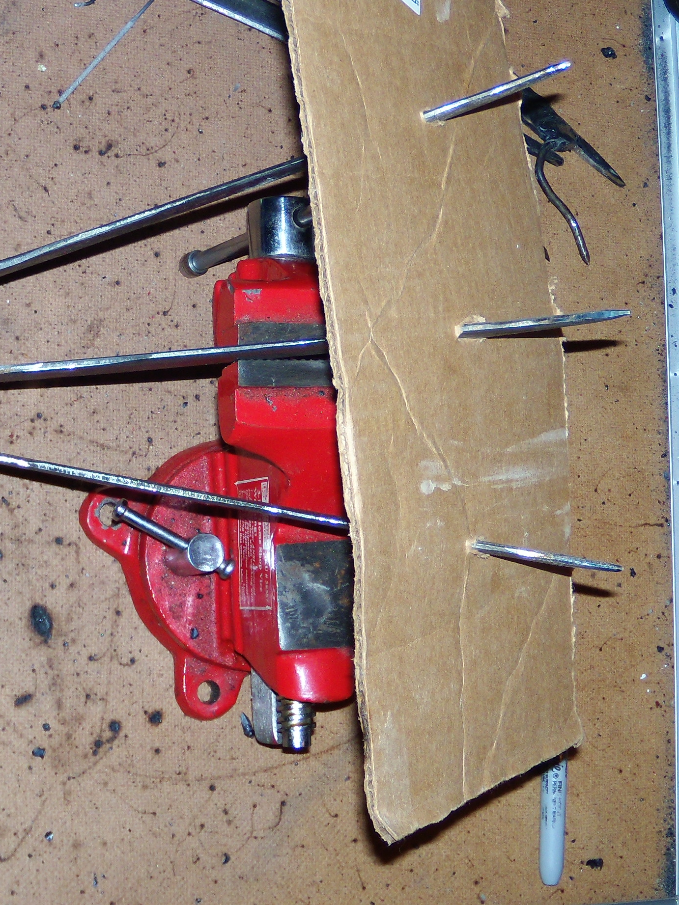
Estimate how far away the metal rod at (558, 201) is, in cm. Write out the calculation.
Opposite edges: (549, 144), (585, 263)
Actual size ≈ 5.5 cm
Apparent size = √((585 − 549)² + (263 − 144)²) = 124 px
Focal length ≈ 1670 px
Depth = focal length × actual size / apparent size = 1670 × 5.5 / 124 = 74.1 cm
